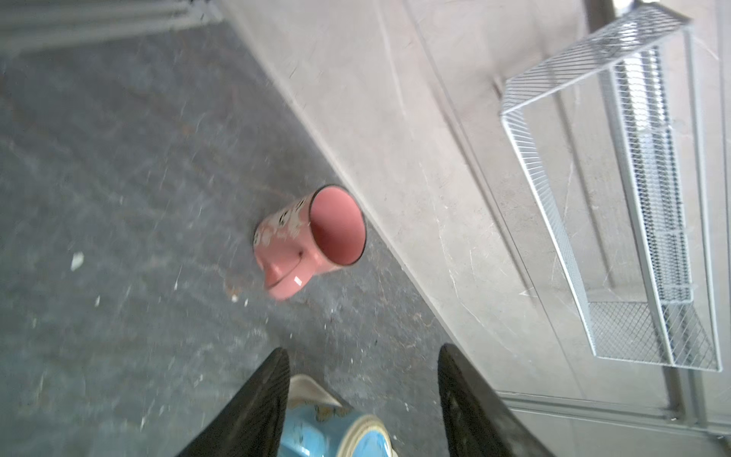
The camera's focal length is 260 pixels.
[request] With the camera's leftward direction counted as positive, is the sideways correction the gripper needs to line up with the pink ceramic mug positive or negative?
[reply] Positive
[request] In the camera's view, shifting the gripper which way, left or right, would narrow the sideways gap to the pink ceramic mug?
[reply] Left
